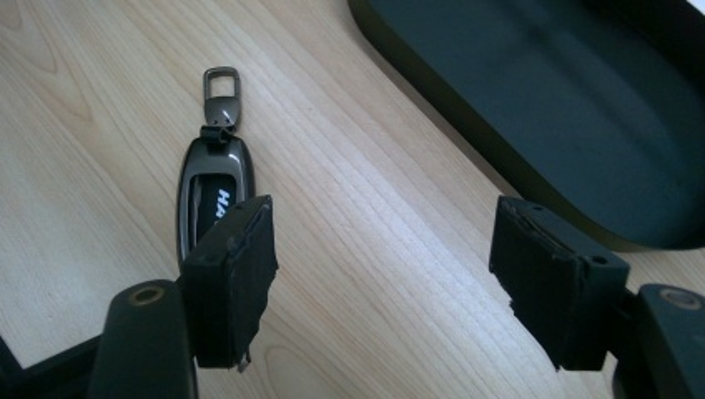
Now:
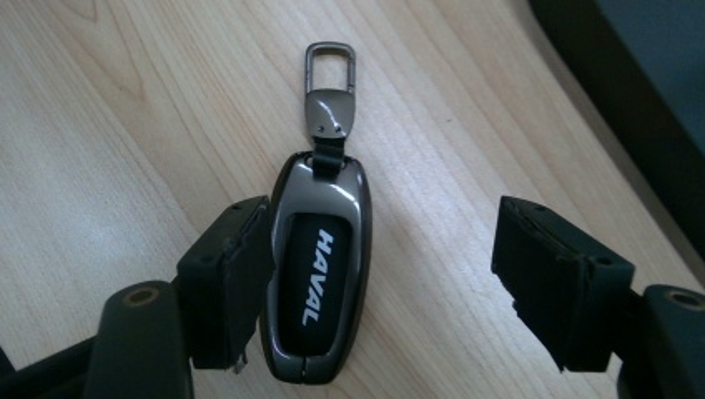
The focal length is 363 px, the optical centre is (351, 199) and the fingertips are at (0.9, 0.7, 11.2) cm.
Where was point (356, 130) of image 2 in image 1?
[244, 123]
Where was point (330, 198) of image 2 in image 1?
[219, 163]
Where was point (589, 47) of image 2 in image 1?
[394, 48]
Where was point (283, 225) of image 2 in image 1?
[188, 184]
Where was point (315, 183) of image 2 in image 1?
[209, 154]
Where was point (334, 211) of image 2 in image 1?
[223, 171]
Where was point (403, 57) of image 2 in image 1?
[273, 71]
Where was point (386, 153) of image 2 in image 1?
[268, 136]
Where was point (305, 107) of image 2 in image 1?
[204, 109]
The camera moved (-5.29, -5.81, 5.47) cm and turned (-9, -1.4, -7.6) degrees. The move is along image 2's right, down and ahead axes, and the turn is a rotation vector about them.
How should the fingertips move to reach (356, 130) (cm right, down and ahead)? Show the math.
Same point in image 1: (244, 123)
Lens distortion: small
With the camera's turn undone = (244, 123) rotated by (9, 1.4, 7.6) degrees = (264, 48)
Shift in x = 264 − 356 = -92 px
Pixels from centre = 264 − 351 = -87 px
Depth = (focal length × move right − pixels from centre × move ahead) ÷ shift = (363 × (-5.29) − (-87) × 5.47) ÷ (-92) = (-1920.27 − (-475.89)) ÷ (-92) = -1444.38 ÷ (-92) = 15.7 cm
Right of the camera = (x − centre x) × depth ÷ focal length = (356 − 351) × 15.7 ÷ 363 = 0.2 cm
Down from the camera = (y − centre y) × depth ÷ focal length = (130 − 199) × 15.7 ÷ 363 = -3.0 cm
Offset = (right, down, depth) − fingertips = (0.2, -3.0, 15.7) − (0.9, 0.7, 11.2) = (-0.7, -3.7, 4.5) cm
Would closing now pinch that exact spot? no
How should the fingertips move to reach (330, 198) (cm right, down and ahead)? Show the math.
Same point in image 1: (219, 163)
Lens distortion: small
With the camera's turn undone = (219, 163) rotated by (9, 1.4, 7.6) degrees = (235, 88)
Shift in y = 88 − 198 = -110 px
Pixels from centre = 88 − 199 = -111 px
Depth = (focal length × move down − pixels from centre × move ahead) ÷ shift = (363 × (-5.81) − (-111) × 5.47) ÷ (-110) = (-2109.03 − (-607.17)) ÷ (-110) = -1501.86 ÷ (-110) = 13.7 cm
Right of the camera = (x − centre x) × depth ÷ focal length = (330 − 351) × 13.7 ÷ 363 = -0.8 cm
Down from the camera = (y − centre y) × depth ÷ focal length = (198 − 199) × 13.7 ÷ 363 = 0.0 cm
Offset = (right, down, depth) − fingertips = (-0.8, 0.0, 13.7) − (0.9, 0.7, 11.2) = (-1.7, -0.7, 2.5) cm
Would closing now pinch that exact spot? no
